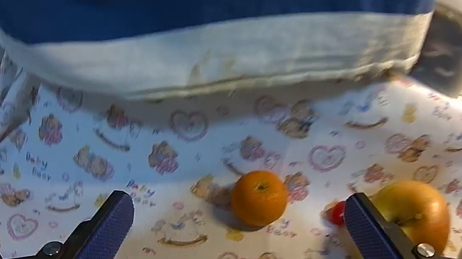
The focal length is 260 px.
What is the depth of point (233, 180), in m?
0.25
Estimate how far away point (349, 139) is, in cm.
22.4
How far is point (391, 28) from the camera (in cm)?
14.8
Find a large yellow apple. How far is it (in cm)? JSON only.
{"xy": [414, 216], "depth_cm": 14.7}
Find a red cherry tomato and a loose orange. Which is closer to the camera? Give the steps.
Red cherry tomato: at (336, 212), depth ≈ 23.1 cm
Loose orange: at (259, 197), depth ≈ 20.8 cm
Comparison: 20.8 < 23.1
Answer: loose orange
